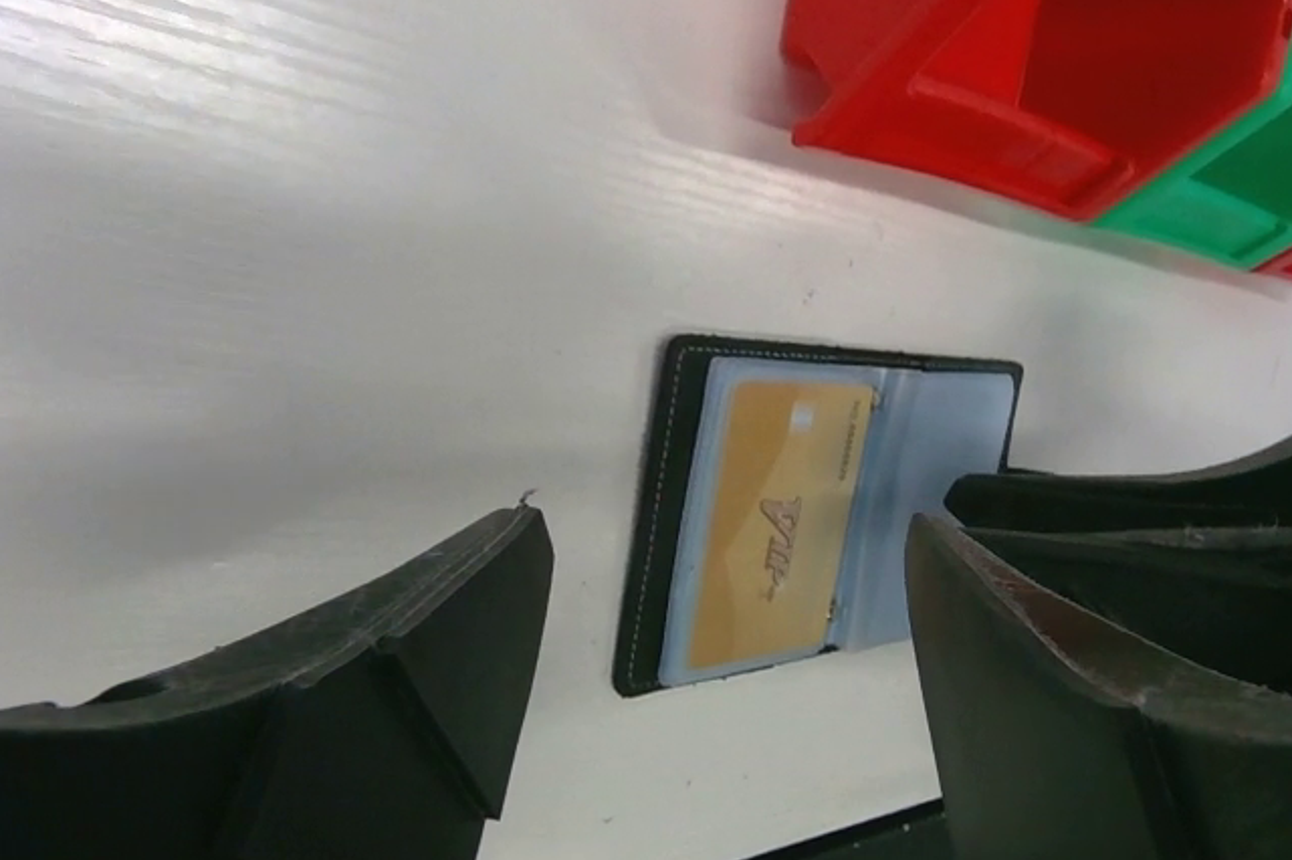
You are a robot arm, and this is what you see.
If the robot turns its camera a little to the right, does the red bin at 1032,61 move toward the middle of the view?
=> yes
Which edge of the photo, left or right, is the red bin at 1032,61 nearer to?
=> right
